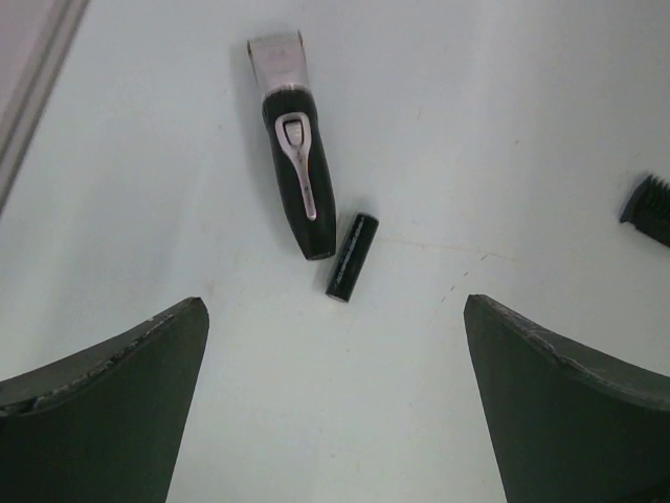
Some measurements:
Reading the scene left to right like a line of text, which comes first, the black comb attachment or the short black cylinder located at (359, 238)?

The short black cylinder.

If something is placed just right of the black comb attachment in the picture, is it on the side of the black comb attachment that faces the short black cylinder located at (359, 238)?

No.

